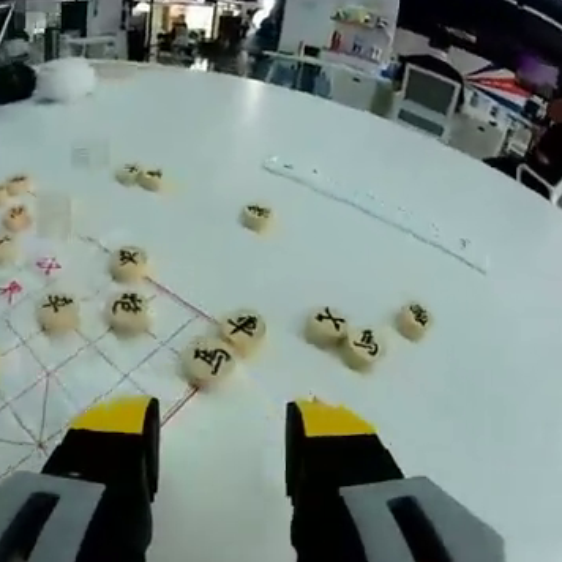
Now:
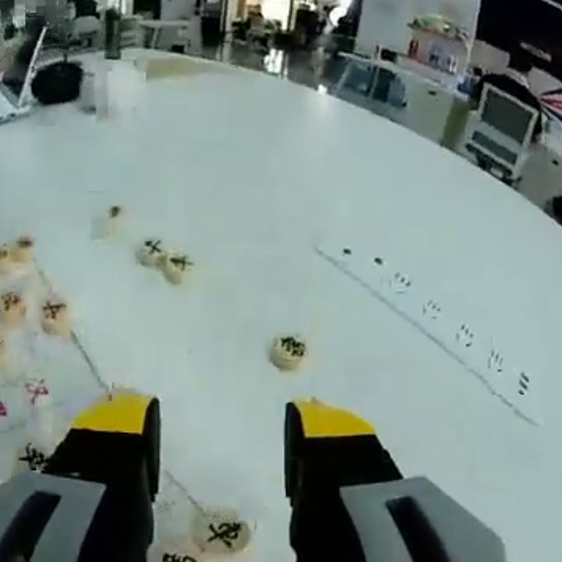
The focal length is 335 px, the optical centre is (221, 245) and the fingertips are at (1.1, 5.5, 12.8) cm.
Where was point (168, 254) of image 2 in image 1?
[143, 171]
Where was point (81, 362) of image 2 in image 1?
[87, 242]
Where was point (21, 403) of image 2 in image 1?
[35, 278]
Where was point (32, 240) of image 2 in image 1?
[25, 177]
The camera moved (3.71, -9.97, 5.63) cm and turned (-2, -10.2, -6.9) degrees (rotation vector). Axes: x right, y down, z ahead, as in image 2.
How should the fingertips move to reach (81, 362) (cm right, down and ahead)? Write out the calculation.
Match in image 1: (87, 242)
Lens distortion: too large to triangulate
Estimated depth ≈ 19.9 cm
Right of the camera ≈ -9.4 cm
Down from the camera ≈ 7.8 cm
Offset = (right, down, depth) - fingertips = (-9.4, 7.8, 19.9) - (1.1, 5.5, 12.8) = (-10.5, 2.3, 7.1) cm
Between the fingers? no
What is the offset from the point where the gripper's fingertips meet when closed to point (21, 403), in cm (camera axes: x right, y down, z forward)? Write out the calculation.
Match in image 1: (35, 278)
Lens distortion: too large to triangulate
Estimated depth ≈ 16.8 cm
Right of the camera ≈ -12.8 cm
Down from the camera ≈ 10.1 cm
Offset = (right, down, depth) - fingertips = (-12.8, 10.1, 16.8) - (1.1, 5.5, 12.8) = (-13.9, 4.6, 4.0) cm
Between the fingers? no
